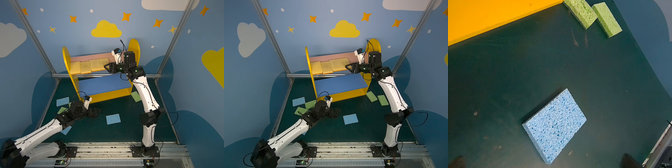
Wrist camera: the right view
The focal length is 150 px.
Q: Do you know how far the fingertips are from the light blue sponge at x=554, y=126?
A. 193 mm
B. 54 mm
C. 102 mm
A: A
